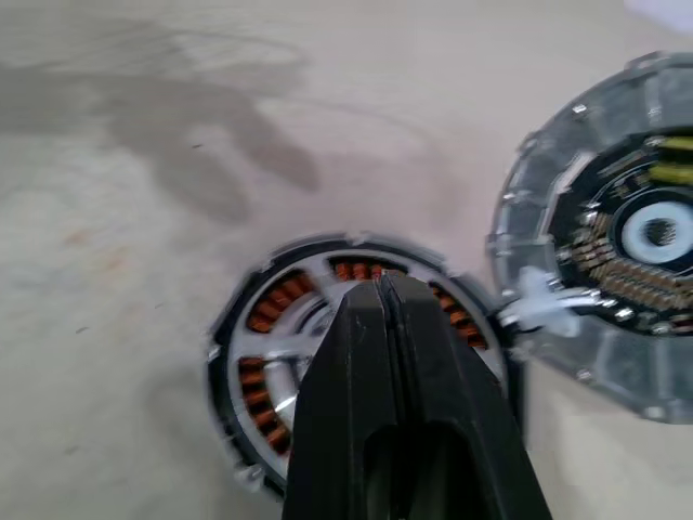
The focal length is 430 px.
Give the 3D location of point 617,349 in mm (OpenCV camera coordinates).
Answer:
(74, 24, 111)

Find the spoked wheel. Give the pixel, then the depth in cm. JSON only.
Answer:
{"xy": [283, 374], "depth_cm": 11.4}

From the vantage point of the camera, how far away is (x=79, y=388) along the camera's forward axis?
4.98 inches

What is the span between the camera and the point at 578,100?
11.9cm

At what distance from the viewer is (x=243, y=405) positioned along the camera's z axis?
10.6 centimetres

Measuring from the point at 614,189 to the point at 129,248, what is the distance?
16.5cm

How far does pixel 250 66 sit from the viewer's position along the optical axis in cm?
26.1

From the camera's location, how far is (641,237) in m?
0.111

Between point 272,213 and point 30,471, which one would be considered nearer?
point 30,471

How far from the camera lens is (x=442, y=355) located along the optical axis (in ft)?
0.215

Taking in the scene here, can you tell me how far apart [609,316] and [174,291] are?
139 millimetres

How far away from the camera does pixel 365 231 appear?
0.186m

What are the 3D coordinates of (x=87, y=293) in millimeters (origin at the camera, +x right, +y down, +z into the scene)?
(-89, 12, 148)

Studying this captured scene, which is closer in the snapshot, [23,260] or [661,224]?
[661,224]

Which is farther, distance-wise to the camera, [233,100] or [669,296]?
[233,100]

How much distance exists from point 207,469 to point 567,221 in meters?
0.126

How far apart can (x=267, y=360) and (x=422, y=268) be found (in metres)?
0.058

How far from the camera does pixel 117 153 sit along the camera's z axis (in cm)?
19.6
